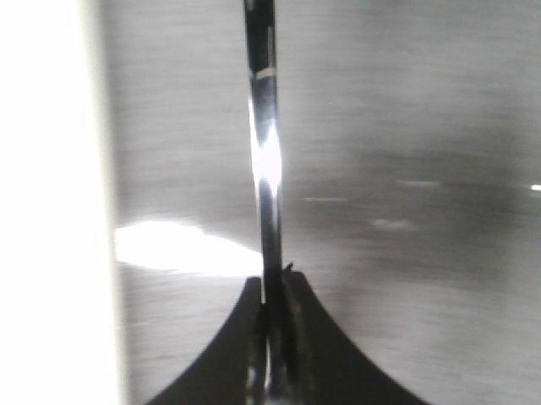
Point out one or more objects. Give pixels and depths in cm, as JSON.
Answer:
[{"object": "slim shiny utensil", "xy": [265, 153], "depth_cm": 9.5}]

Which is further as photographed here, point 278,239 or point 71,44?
point 71,44

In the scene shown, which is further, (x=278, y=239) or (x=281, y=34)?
(x=281, y=34)

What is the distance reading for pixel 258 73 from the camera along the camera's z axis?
0.085 metres

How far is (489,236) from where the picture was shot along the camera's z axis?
7.19 inches

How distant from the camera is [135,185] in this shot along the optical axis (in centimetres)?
19.1

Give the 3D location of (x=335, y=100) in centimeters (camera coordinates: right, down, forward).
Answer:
(2.9, -4.0, 18.1)

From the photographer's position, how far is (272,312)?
99mm

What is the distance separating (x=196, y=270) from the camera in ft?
0.637

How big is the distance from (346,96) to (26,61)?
5.59 inches

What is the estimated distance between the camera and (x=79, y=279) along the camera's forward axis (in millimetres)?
196

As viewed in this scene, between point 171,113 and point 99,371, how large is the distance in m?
0.128

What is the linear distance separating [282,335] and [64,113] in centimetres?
14.7

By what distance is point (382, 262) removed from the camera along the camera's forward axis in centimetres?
18.7

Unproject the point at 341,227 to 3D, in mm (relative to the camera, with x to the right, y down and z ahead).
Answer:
(33, 16, 187)

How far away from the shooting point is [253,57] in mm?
84

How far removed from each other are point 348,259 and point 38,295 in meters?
0.147

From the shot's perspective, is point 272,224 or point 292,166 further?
point 292,166
